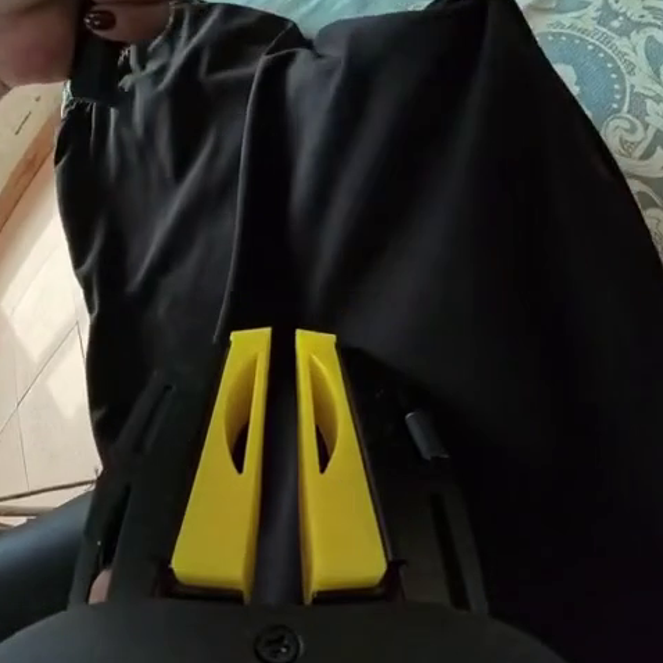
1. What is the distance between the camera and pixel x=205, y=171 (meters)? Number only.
0.287
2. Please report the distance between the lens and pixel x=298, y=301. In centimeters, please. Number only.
22.4
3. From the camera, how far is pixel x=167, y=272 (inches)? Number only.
10.9
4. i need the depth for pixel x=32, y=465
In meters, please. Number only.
1.544
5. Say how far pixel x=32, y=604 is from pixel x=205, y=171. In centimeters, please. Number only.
38.5
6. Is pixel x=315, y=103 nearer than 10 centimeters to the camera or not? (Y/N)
N
